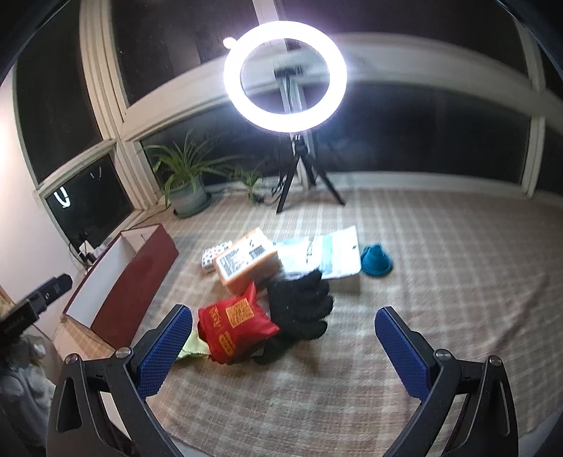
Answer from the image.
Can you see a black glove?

yes

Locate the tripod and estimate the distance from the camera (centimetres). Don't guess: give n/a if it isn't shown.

x=301, y=149, 48 cm

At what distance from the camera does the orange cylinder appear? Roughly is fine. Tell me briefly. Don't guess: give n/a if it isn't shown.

n/a

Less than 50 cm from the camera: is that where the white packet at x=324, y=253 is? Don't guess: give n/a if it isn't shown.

yes

